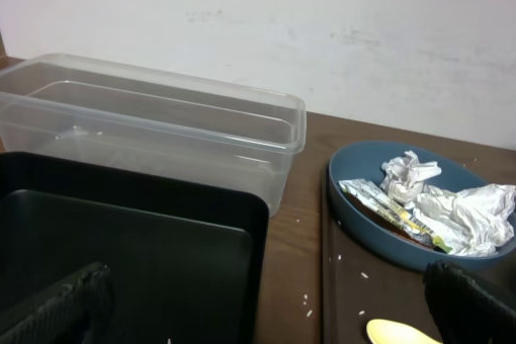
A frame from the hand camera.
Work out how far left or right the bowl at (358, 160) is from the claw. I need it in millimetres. 119 mm to the right
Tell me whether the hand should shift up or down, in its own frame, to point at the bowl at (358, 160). Down
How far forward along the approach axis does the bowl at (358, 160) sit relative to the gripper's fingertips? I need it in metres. About 0.317 m
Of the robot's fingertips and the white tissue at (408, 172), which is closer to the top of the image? The white tissue at (408, 172)
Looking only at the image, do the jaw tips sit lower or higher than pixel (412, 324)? Higher
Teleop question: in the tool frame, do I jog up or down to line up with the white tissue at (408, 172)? Down
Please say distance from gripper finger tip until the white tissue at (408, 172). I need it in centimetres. About 32.6 cm
